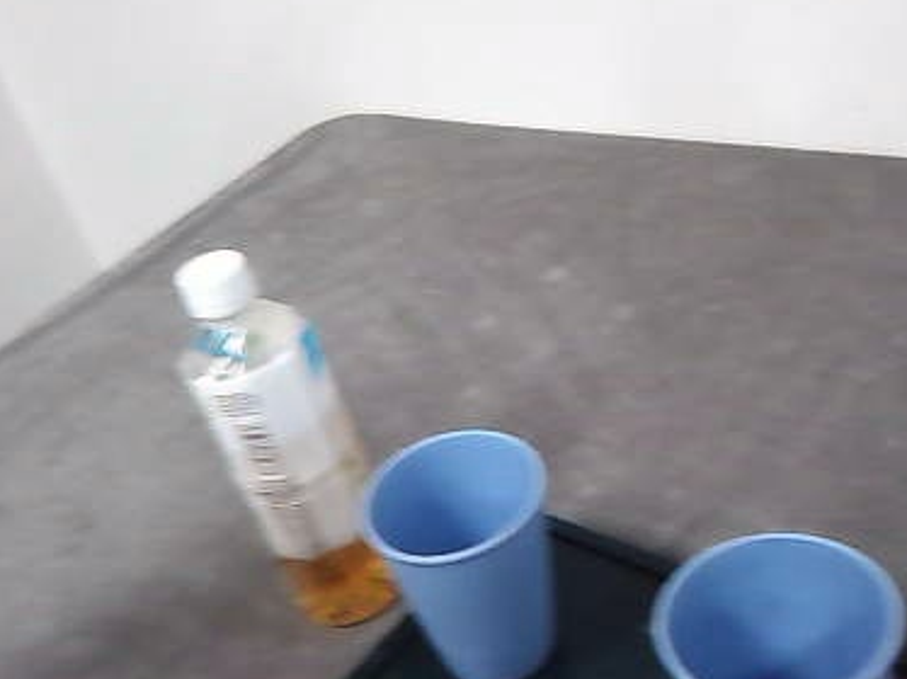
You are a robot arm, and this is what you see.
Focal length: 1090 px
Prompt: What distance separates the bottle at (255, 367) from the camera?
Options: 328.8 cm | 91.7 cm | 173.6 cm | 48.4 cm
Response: 48.4 cm

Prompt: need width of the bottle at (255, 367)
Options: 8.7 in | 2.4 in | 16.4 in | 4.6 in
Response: 2.4 in

